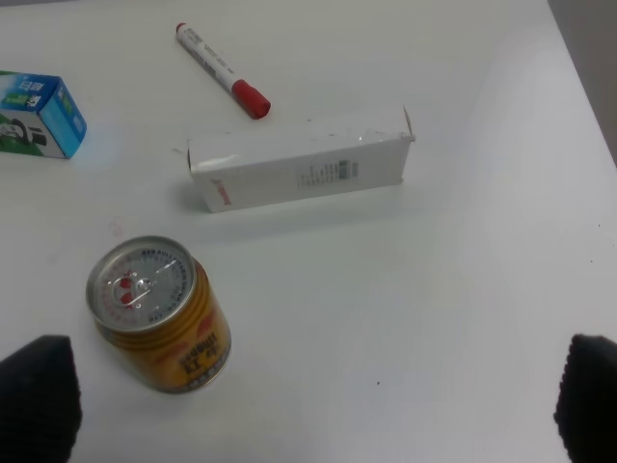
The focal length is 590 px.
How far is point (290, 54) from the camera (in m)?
0.566
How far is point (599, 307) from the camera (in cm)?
40.3
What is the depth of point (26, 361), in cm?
10.3
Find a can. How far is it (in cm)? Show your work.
Position in the image: (159, 313)
Edges: (120, 352), (206, 273)
Size in pixels = √((206 − 120)² + (352 − 273)²) = 117 px
True size ≈ 6.2 cm
Distance from the camera = focal length × true size / size in pixels = 590 × 6.2 / 117 = 31.3 cm
